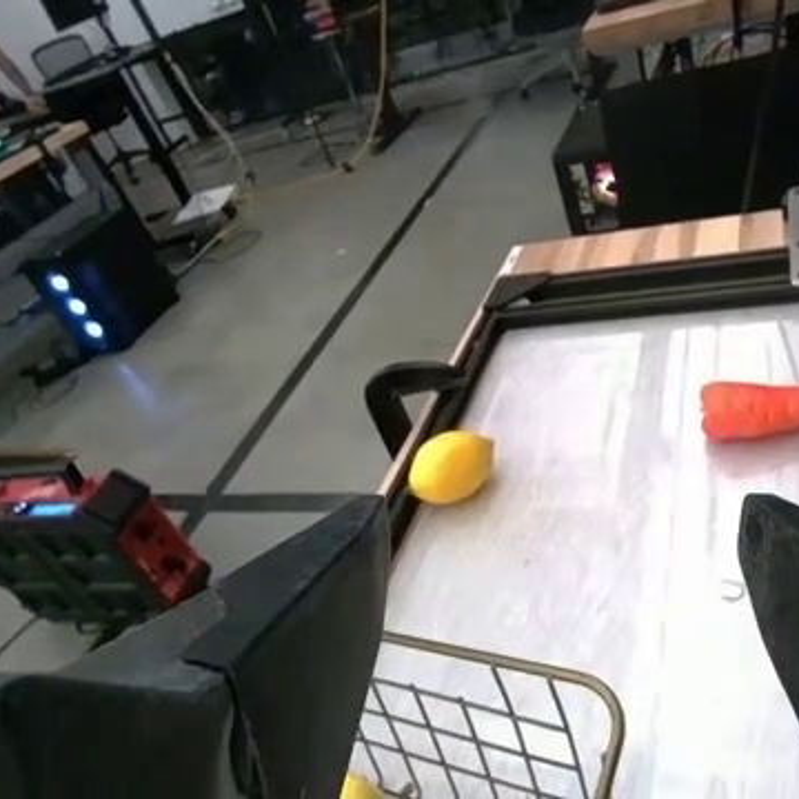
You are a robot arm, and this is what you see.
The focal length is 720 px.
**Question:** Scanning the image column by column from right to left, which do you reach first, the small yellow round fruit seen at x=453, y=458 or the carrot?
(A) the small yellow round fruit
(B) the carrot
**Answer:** (B)

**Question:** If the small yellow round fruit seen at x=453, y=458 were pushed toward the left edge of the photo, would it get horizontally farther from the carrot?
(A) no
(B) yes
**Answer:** (B)

